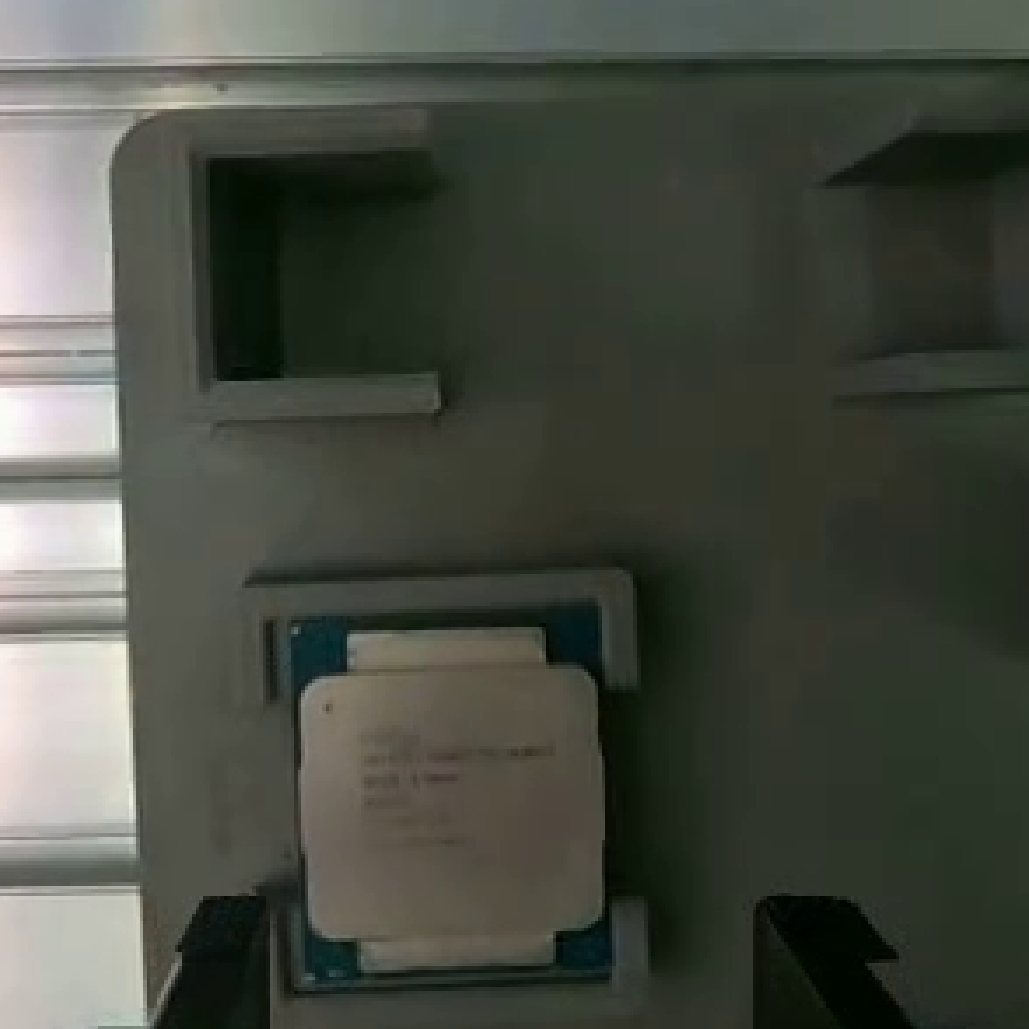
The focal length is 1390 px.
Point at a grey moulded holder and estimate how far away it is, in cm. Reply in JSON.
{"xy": [988, 225], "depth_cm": 21.0}
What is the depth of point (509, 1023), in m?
0.21
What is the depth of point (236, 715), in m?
0.21
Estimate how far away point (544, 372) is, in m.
0.21
